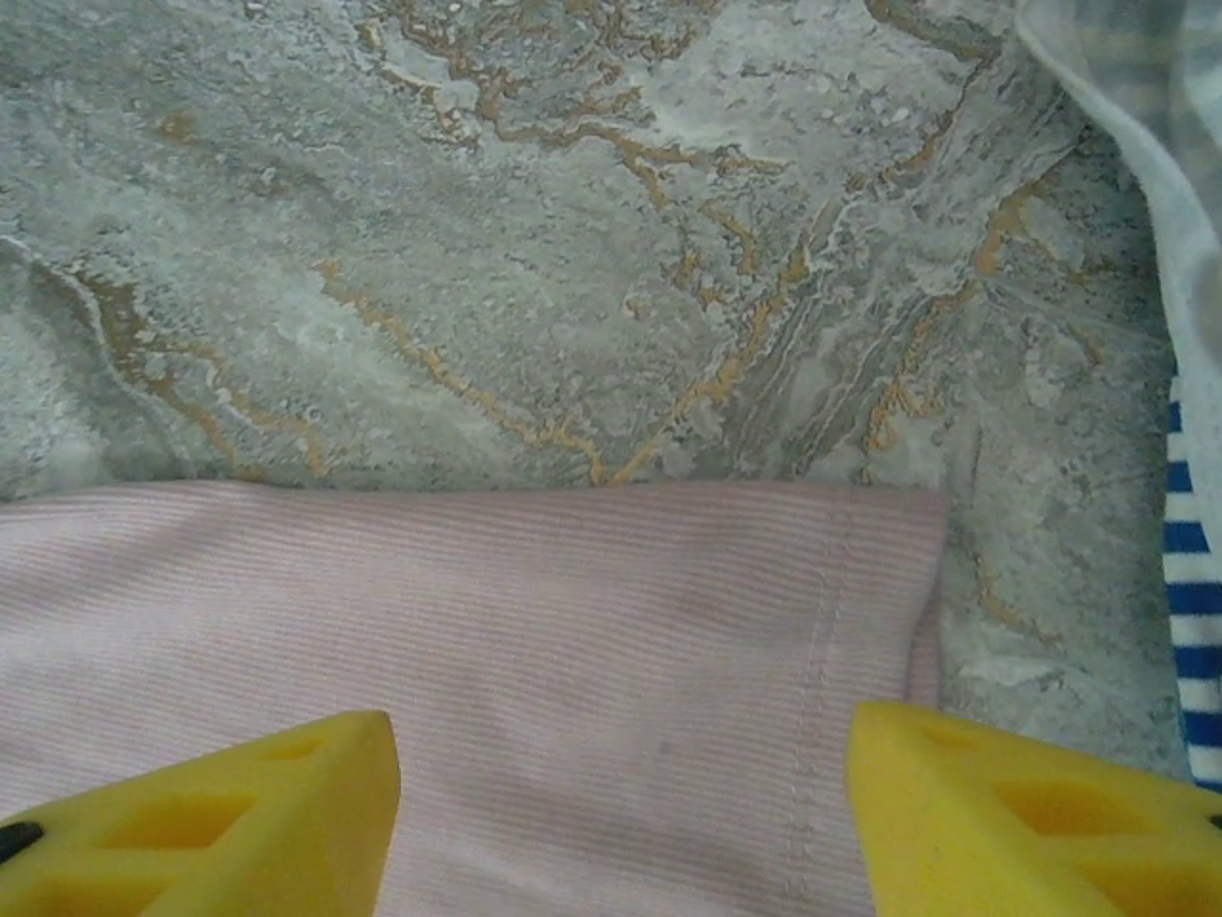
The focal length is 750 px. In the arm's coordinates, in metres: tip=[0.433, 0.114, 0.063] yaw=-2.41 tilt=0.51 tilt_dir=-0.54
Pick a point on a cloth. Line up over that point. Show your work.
Cloth: pixel (621, 677)
Where the gripper would land: (660, 661)
Offset right in the image ≈ -0.008 m
Offset up in the image ≈ -0.003 m
Image right, in the arm's axes = (cos(yaw), sin(yaw)) = (cos(-2.41), sin(-2.41)) = (-0.744, -0.668)
Image up, in the arm's axes = (-sin(yaw), cos(yaw)) = (0.668, -0.744)
Move = offset right * image right + offset up * image up = -0.008 * (-0.744, -0.668) + (-0.003) * (0.668, -0.744) = (0.004, 0.008) m
New position = tip + move = (0.433, 0.114) + (0.004, 0.008) = (0.437, 0.122) m
Distance to move = sqrt(0.004^2 + 0.008^2) = 0.009 m
Lined up to begin with (within 0.02 m)? 0.009 < 0.02, so yes
